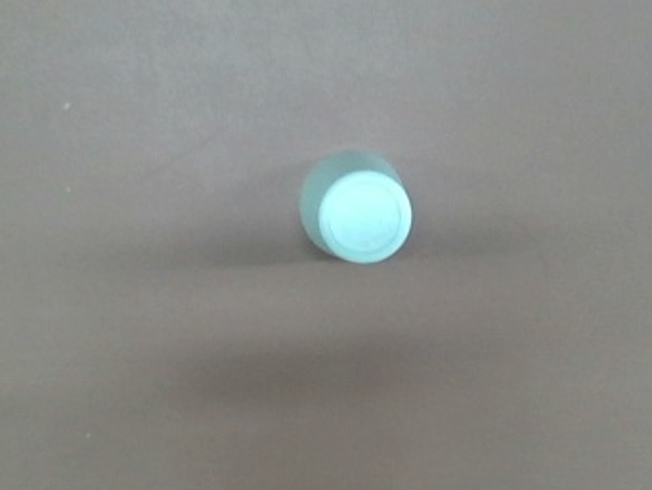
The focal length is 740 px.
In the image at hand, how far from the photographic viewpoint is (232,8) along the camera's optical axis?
0.504 metres

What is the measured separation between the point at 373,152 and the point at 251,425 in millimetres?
222

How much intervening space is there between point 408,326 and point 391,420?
74 millimetres

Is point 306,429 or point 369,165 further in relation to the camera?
point 306,429

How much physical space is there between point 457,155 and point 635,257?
15.4cm

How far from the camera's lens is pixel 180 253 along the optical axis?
52.8cm

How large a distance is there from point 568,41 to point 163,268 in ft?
1.069

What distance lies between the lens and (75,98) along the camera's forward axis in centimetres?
50.6

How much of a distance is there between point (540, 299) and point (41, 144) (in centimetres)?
37.5

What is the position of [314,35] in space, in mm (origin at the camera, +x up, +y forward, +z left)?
(143, 511, 8)

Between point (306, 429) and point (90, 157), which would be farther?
point (306, 429)

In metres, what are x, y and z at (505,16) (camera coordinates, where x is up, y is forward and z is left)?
(0.156, 0.518, -0.123)

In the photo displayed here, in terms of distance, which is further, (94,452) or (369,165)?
(94,452)

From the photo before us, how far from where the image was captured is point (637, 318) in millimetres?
559

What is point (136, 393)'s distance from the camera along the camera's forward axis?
542 mm

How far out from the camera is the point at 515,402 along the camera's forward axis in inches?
22.19

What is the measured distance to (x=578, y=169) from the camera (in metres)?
0.538

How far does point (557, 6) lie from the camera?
0.519 meters

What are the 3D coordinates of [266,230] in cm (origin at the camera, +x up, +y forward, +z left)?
(1.0, 53.0, 4.3)

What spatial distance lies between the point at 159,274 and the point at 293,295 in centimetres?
9.8

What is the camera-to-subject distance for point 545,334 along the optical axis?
556 mm
